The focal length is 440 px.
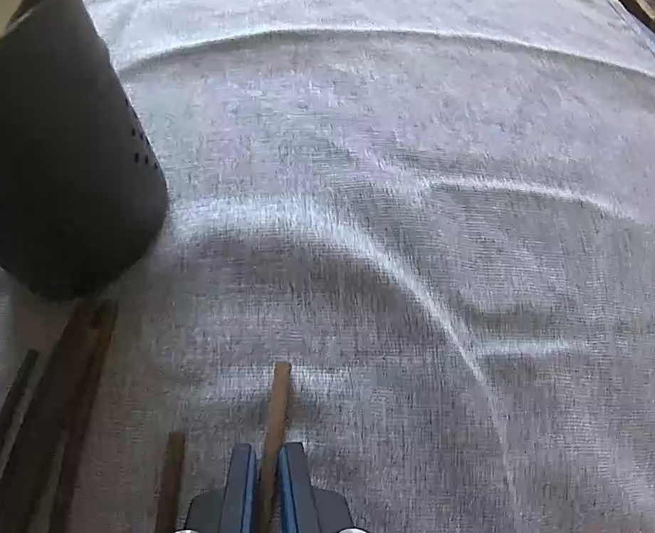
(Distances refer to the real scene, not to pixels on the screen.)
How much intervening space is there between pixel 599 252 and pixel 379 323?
10.1cm

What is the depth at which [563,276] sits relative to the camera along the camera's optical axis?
150 millimetres

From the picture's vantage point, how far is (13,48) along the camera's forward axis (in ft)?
0.22

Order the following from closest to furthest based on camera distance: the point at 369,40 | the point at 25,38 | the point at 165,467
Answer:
the point at 25,38 → the point at 165,467 → the point at 369,40

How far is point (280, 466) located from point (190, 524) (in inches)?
1.32

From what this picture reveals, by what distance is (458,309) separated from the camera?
143mm

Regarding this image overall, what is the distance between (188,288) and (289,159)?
0.07m

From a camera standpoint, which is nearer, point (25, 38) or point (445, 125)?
point (25, 38)

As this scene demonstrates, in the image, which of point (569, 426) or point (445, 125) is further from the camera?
point (445, 125)

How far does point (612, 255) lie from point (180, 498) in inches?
7.32

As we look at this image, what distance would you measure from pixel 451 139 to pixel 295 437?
0.445 feet

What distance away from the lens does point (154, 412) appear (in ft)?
0.41

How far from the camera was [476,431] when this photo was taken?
123mm

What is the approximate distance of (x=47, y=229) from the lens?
0.354 feet

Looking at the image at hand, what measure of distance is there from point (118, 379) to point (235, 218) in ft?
0.23

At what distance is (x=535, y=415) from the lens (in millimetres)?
126

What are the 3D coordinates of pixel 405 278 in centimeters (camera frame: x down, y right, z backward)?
(0.3, 2.6, -14.6)

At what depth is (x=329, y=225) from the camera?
155mm

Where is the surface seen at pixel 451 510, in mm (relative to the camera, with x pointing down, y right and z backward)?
(70, 39, -113)

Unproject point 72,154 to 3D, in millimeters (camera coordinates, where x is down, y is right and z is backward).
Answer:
(-33, -66, -100)

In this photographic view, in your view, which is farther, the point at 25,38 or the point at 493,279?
the point at 493,279

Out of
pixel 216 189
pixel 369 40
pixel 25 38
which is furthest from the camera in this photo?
pixel 369 40

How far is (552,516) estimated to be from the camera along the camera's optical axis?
11.0cm
